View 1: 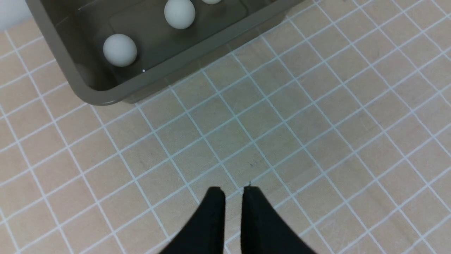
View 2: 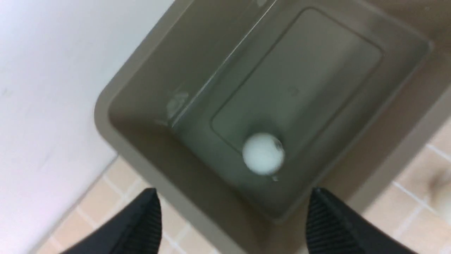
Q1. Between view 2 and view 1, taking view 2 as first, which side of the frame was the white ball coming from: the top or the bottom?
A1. The bottom

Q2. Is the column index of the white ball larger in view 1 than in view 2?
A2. No

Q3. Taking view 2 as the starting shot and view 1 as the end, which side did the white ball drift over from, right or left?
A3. Right

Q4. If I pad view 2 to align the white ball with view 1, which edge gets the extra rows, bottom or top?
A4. Bottom

